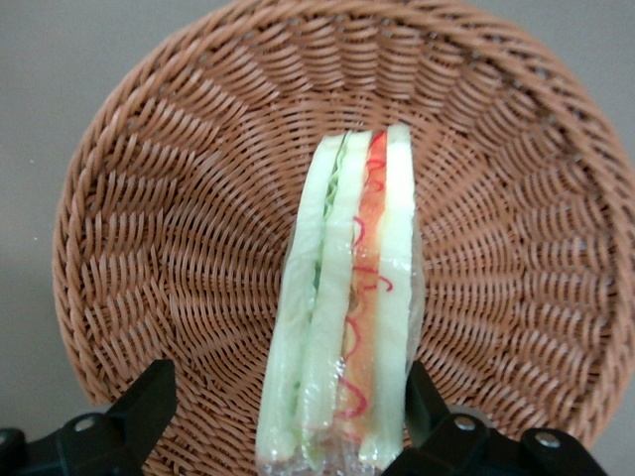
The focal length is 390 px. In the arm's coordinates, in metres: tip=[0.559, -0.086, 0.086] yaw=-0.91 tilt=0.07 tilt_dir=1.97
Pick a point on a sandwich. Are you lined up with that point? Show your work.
Sandwich: pixel (349, 297)
Going straight down, the gripper lands at: (291, 366)
Offset right in the picture ~ 0.025 m
Offset up in the picture ~ 0.035 m
Picture right, in the arm's axes = (cos(yaw), sin(yaw)) = (cos(-0.91), sin(-0.91)) = (0.614, -0.790)
Picture up, in the arm's axes = (-sin(yaw), cos(yaw)) = (0.790, 0.614)
Move = offset right * picture right + offset up * picture up = 0.025 * (0.614, -0.790) + 0.035 * (0.790, 0.614) = (0.043, 0.002) m
Goal = tip + move = (0.559, -0.086) + (0.043, 0.002) = (0.602, -0.084) m
Distance to move = sqrt(0.043**2 + 0.002**2) = 0.043 m
Lined up (within 0.02 m)? 0.043 >= 0.02, so no
